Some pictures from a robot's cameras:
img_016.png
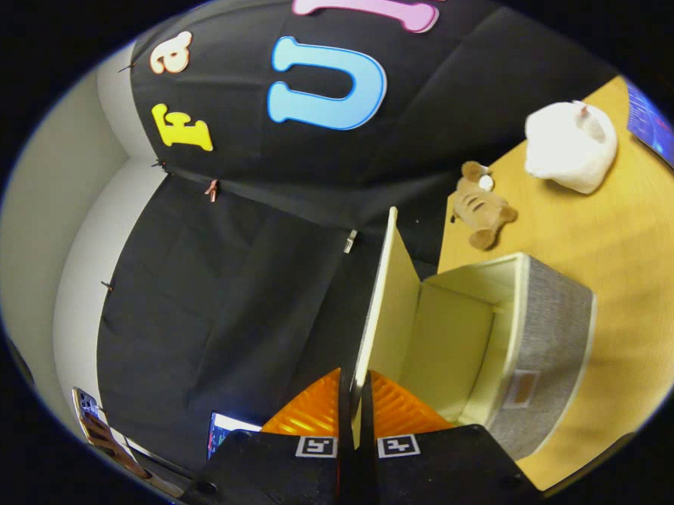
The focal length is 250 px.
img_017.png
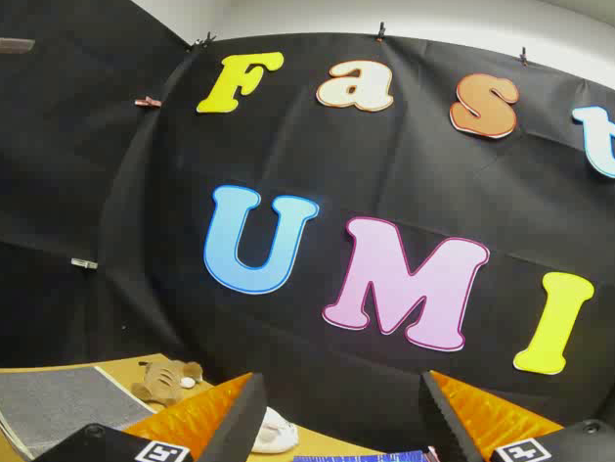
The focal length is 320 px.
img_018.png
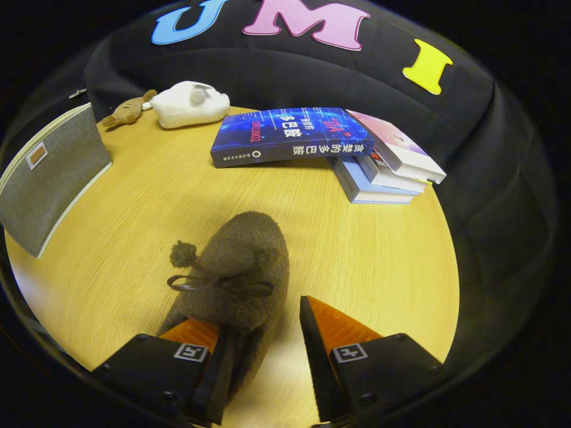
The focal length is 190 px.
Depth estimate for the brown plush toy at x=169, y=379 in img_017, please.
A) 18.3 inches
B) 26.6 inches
B)
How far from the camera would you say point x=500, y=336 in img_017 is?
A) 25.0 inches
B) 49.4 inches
A)
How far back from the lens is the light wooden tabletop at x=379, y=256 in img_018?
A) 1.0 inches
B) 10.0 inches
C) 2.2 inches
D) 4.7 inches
B)
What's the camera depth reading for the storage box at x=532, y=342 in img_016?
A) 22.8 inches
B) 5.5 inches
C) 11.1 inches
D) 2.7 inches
B)
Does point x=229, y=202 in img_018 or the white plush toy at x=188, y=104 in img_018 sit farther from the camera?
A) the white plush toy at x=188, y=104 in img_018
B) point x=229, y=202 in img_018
A)
